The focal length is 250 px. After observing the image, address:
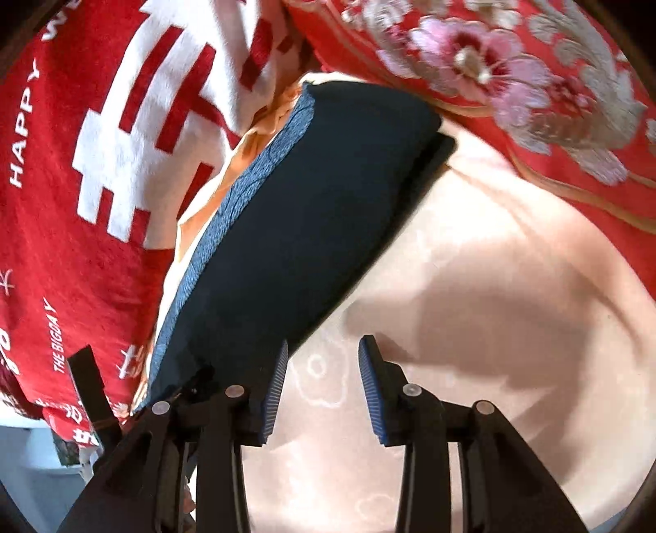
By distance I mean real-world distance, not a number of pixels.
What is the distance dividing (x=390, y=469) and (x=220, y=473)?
126 millimetres

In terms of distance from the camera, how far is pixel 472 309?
0.111m

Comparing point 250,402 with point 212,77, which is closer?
point 250,402

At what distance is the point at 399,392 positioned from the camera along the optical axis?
0.076 m

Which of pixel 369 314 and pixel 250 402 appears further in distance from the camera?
pixel 369 314

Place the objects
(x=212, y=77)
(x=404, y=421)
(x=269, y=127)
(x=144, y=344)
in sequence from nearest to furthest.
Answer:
(x=404, y=421)
(x=212, y=77)
(x=269, y=127)
(x=144, y=344)

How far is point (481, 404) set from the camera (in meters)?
0.064

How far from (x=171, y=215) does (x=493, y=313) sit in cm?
27.2

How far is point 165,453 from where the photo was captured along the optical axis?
0.047 metres

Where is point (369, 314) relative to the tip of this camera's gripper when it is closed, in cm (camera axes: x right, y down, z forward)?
(2.3, -1.5, 1.6)

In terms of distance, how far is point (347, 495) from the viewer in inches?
5.34

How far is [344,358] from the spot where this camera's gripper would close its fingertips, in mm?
28

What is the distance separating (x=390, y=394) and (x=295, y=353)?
10.7 cm

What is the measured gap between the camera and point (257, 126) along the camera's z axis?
19.0cm

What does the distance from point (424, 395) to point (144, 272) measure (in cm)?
30.0

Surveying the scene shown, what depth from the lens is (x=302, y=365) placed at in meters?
0.169

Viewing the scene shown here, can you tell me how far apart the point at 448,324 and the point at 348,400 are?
0.078 metres

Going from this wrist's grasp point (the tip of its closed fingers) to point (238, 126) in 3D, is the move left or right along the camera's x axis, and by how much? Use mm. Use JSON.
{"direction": "left", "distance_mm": 79}

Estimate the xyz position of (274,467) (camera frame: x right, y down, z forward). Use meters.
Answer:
(-0.049, 0.172, 0.180)

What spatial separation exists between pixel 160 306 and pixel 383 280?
0.306m

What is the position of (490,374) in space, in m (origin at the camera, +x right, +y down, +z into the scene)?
(0.081, 0.048, 0.100)

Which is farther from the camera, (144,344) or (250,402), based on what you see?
(144,344)

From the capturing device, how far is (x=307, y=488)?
0.156 meters

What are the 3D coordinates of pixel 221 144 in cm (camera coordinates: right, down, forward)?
(-9.6, -12.0, 19.2)

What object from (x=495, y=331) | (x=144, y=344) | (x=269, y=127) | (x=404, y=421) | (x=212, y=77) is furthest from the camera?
(x=144, y=344)

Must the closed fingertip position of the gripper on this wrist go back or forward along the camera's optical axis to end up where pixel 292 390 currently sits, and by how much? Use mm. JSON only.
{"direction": "forward", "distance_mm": 43}

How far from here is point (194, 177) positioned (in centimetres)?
20.0
